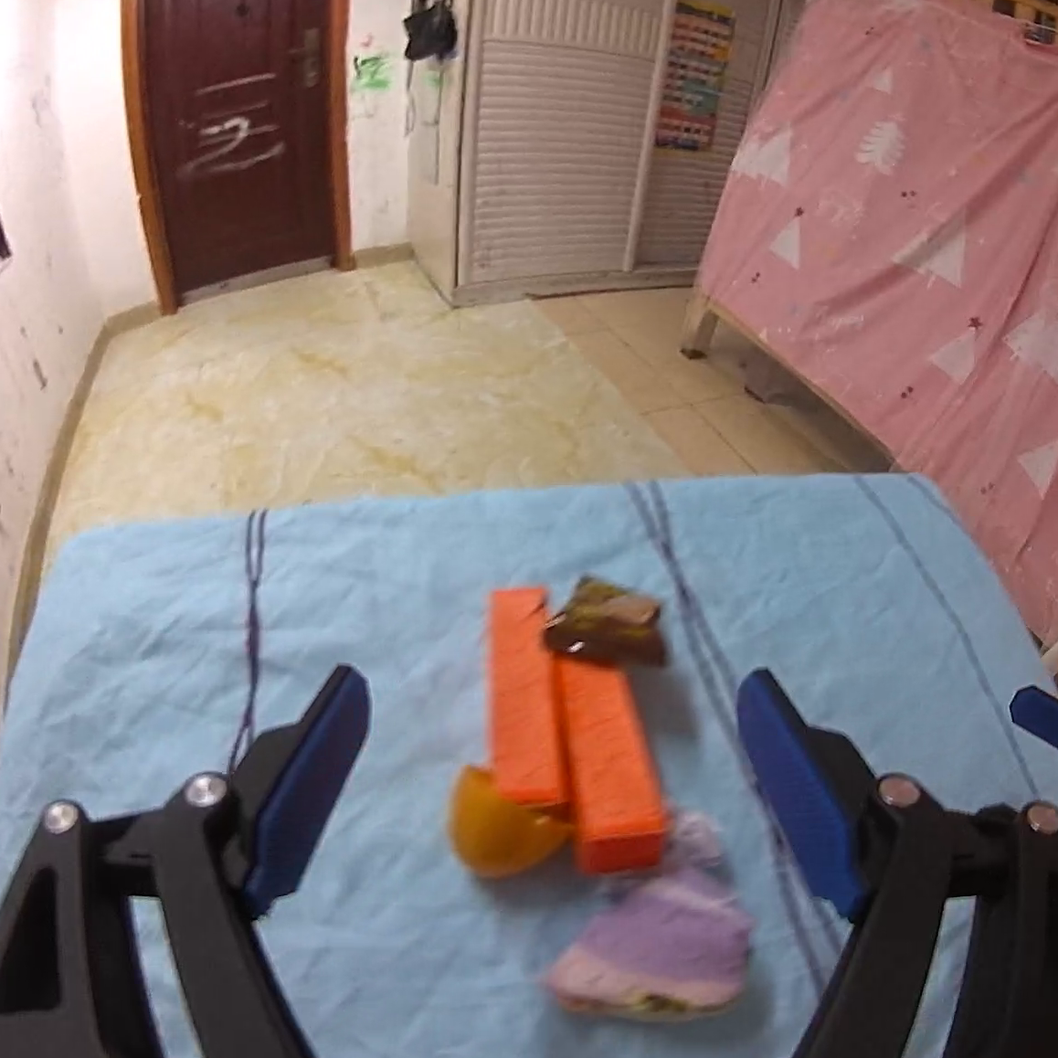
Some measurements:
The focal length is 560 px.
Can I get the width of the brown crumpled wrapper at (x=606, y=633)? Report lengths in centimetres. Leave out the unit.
4.2
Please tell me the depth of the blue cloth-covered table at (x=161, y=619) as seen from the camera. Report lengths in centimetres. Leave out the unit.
21.6
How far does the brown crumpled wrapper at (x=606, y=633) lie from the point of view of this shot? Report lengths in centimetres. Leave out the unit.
20.7
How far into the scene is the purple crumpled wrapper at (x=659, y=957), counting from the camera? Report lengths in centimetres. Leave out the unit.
12.4
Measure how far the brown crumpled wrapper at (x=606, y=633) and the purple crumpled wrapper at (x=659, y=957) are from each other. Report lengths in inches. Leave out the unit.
4.6
